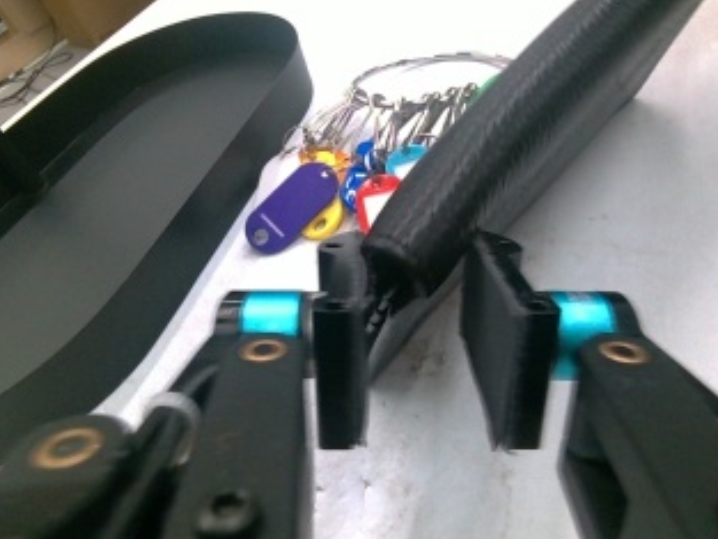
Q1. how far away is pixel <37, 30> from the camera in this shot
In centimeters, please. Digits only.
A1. 228.1

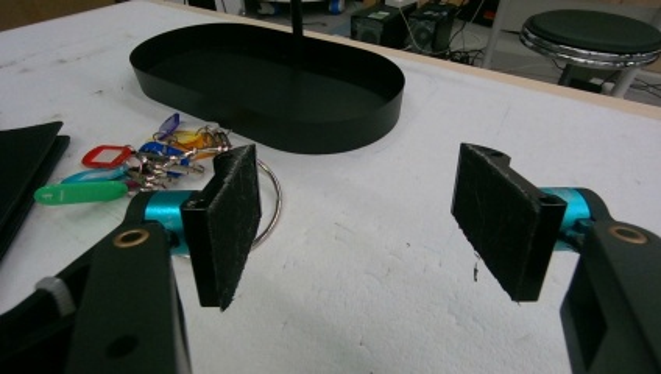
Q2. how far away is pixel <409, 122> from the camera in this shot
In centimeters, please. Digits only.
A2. 30.2

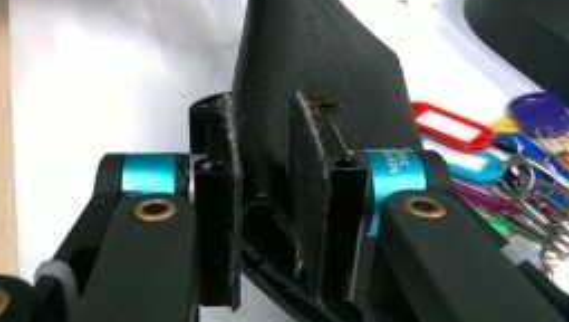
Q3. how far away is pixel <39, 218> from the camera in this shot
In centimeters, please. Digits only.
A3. 18.7

